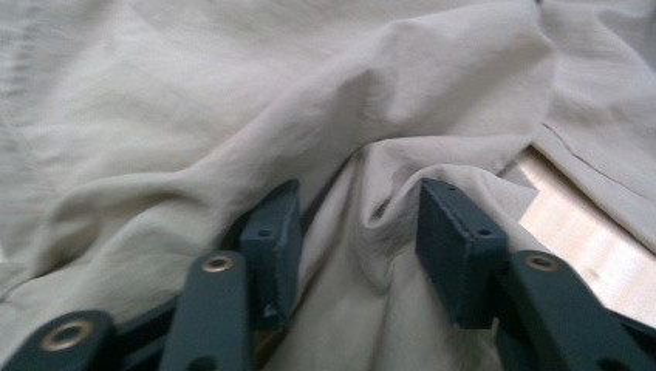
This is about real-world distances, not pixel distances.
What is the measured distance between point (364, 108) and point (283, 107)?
3.0 centimetres

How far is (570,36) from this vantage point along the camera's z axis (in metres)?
0.195

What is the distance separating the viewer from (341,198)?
0.111 meters

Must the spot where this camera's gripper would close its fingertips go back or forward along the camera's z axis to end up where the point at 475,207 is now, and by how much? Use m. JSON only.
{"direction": "back", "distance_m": 0.028}

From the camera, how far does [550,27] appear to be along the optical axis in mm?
196

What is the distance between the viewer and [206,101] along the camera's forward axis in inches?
5.09

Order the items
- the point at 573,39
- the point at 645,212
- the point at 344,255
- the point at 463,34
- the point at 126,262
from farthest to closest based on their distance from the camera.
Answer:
the point at 573,39 > the point at 645,212 > the point at 463,34 > the point at 344,255 > the point at 126,262

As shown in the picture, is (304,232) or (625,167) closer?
(304,232)

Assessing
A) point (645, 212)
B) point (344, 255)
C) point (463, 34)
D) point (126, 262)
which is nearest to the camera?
point (126, 262)

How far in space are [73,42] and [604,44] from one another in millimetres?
277

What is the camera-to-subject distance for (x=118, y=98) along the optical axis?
0.129 m

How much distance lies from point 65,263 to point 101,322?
4.6 centimetres

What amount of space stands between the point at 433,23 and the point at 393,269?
3.54 inches

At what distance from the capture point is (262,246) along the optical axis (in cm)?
7.3

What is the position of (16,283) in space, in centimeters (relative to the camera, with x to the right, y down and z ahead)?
(-8.2, 2.6, 8.8)

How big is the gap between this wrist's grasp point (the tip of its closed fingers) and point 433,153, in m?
0.033

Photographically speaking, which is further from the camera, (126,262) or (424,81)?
(424,81)

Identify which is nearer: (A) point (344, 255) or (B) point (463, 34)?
(A) point (344, 255)

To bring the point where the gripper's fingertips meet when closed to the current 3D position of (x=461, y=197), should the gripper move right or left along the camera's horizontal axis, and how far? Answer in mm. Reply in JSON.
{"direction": "right", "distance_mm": 25}

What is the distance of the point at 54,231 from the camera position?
0.295 ft

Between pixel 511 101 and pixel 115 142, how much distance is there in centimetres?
15.5

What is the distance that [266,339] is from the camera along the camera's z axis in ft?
0.285

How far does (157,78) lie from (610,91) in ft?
0.738

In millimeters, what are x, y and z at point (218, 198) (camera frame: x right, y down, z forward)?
(-27, 3, 84)

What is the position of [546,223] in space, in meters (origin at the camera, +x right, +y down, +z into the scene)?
(0.088, 0.015, 0.133)

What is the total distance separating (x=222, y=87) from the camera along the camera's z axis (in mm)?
138

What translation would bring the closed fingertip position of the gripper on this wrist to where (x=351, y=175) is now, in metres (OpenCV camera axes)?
(-0.002, -0.010, 0.004)
